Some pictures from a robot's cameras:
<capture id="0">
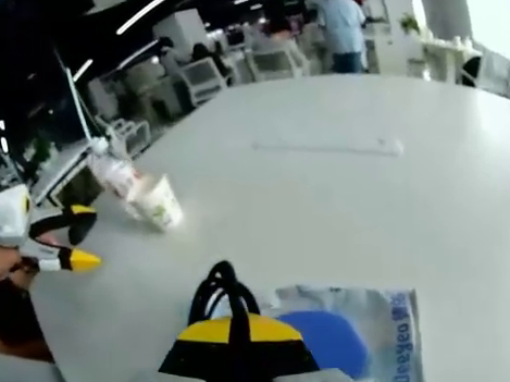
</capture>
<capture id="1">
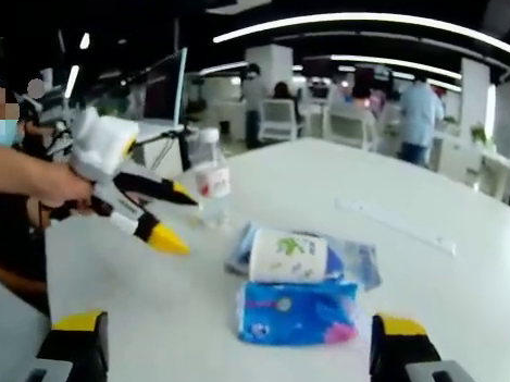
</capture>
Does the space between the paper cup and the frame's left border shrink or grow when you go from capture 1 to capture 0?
shrink
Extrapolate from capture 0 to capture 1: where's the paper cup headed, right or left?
right
